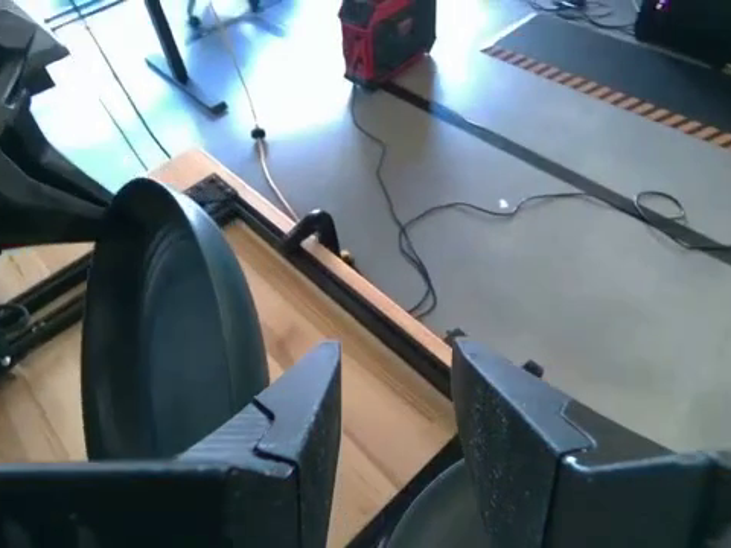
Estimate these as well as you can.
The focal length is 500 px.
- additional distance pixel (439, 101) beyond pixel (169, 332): 6.7 feet.
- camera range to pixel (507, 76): 7.8 feet.
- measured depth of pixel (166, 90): 8.3 feet.
